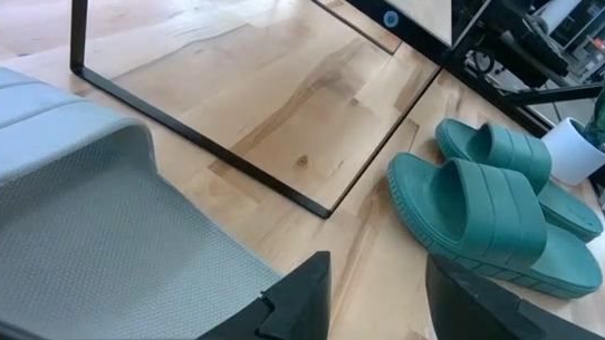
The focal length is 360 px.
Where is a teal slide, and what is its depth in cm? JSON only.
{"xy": [496, 146], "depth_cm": 34.9}
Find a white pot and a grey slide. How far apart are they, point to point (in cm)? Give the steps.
White pot: at (578, 157), depth ≈ 57.1 cm
Grey slide: at (116, 268), depth ≈ 16.0 cm
Offset across the image ≈ 48.3 cm
Depth offset = 57.1 − 16.0 = 41.1 cm
Straight-line distance = √(offset across the image² + depth offset²) = √(48.3² + 41.1²) = 63.4 cm
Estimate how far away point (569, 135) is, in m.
0.572
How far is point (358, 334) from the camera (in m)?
0.206
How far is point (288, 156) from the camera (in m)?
0.277
